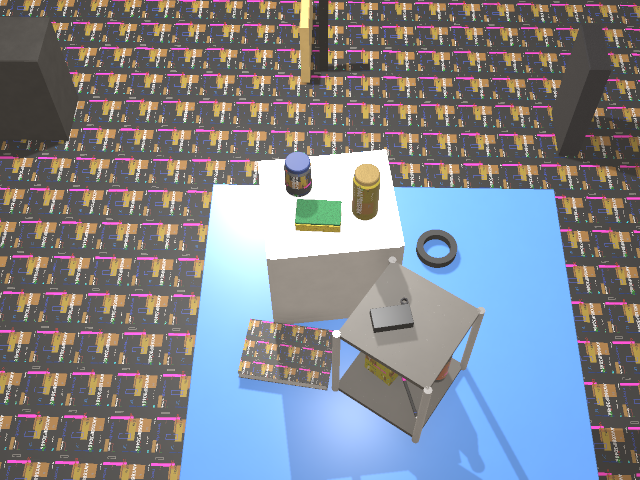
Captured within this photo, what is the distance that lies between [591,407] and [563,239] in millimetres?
676

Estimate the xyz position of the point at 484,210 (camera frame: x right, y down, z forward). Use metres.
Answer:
(0.475, -0.085, 2.453)

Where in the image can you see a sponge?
(318, 215)

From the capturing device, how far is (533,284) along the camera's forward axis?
7.607 feet

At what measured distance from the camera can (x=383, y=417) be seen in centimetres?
210.4

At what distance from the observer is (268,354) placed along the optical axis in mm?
2180

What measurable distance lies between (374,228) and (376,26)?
81.74 inches

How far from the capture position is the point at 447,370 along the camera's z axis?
6.932 ft

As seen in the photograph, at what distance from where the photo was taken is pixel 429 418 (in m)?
2.11

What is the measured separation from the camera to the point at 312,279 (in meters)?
2.07

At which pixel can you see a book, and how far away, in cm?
(287, 354), 218.0 cm

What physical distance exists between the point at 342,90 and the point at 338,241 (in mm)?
1775

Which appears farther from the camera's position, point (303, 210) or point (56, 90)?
point (56, 90)

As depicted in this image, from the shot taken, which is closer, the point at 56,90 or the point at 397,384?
the point at 397,384

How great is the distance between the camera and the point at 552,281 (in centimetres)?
232.3

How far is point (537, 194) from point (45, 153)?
203.4cm

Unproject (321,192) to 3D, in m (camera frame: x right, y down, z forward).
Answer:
(0.004, -0.116, 2.081)

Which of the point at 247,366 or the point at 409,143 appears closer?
the point at 247,366

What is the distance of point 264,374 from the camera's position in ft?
7.05
